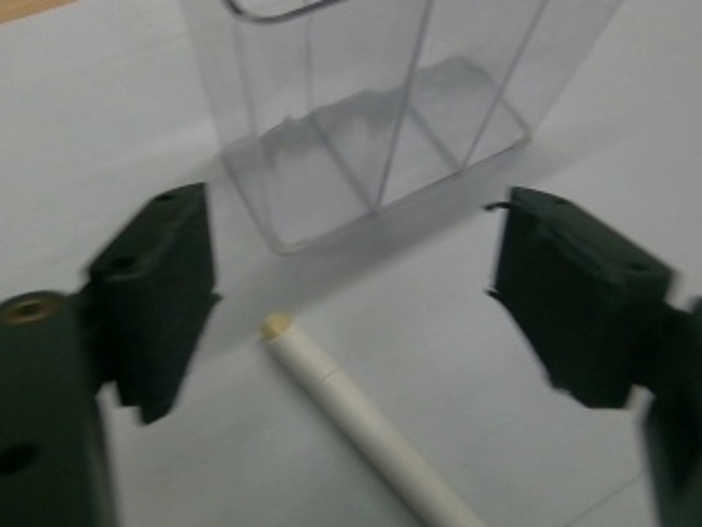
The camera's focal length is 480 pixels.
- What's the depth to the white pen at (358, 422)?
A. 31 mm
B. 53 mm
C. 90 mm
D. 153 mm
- D
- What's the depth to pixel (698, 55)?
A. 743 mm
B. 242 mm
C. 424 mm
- B
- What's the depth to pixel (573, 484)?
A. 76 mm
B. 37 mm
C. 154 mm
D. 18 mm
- C
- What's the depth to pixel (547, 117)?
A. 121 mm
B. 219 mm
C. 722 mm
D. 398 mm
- B
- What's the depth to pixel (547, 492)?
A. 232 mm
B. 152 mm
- B
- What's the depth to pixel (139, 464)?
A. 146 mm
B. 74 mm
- A
